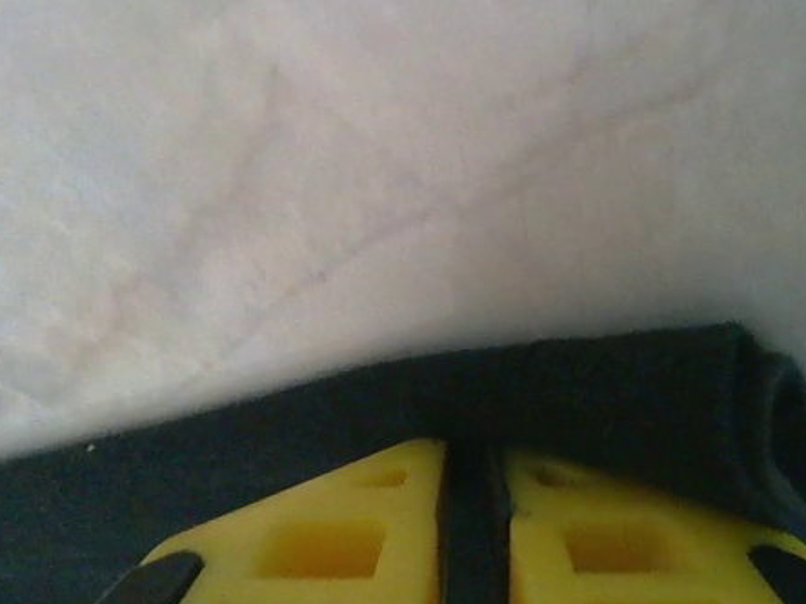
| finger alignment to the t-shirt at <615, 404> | Right by 0.015 metres, up by 0.019 metres |
